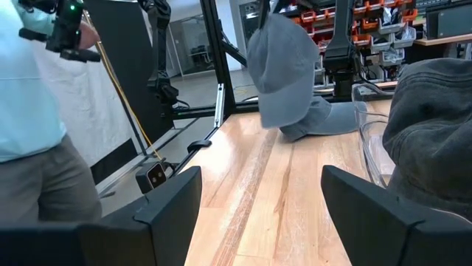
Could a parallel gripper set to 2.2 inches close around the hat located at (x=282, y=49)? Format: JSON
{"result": false}
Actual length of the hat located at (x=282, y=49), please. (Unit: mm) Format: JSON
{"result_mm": 207}
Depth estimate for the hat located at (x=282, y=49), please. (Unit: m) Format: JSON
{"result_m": 0.450}
